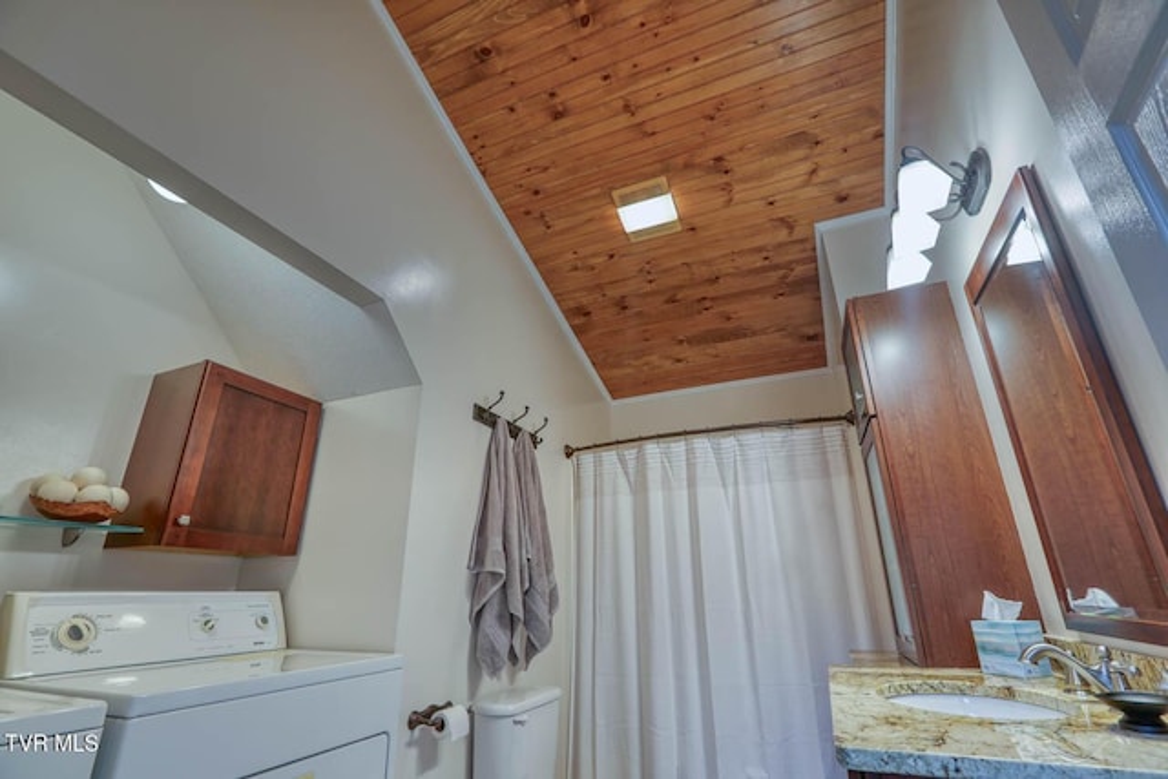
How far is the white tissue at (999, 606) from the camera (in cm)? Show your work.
Opposite edges: (981, 606), (1022, 606)
Physical size ≈ 10.6 cm
Size in the image = 1022 - 981 = 41 px
Focal length ≈ 520 px
Depth = focal length * physical size / size in the image = 520 * 10.6 / 41 = 134.4 cm
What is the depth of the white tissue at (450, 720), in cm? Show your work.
Opposite edges: (453, 705), (453, 741)
Physical size ≈ 10.9 cm
Size in the image = 741 - 705 = 36 px
Depth = focal length * physical size / size in the image = 520 * 10.9 / 36 = 157.4 cm
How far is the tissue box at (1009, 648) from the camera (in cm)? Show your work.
Opposite edges: (972, 637), (1044, 637)
Physical size ≈ 17.4 cm
Size in the image = 1044 - 972 = 72 px
Depth = focal length * physical size / size in the image = 520 * 17.4 / 72 = 125.7 cm
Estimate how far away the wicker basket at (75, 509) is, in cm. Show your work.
Opposite edges: (31, 505), (121, 512)
Physical size ≈ 23.3 cm
Size in the image = sqrt((121 - 31)^2 + (512 - 505)^2) = 90 px
Depth = focal length * physical size / size in the image = 520 * 23.3 / 90 = 134.6 cm
